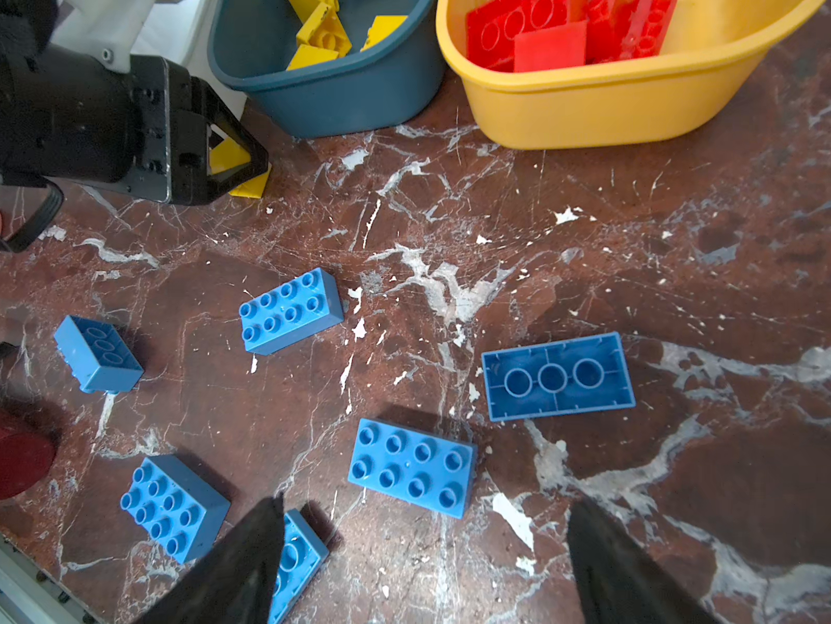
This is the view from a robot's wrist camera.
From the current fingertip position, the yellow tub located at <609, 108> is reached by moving 9 centimeters to the right, 9 centimeters up and 13 centimeters forward.
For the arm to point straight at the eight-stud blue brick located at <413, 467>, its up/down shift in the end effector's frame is 6 centimeters down.
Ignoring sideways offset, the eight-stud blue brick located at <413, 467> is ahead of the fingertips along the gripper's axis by 7 centimeters.
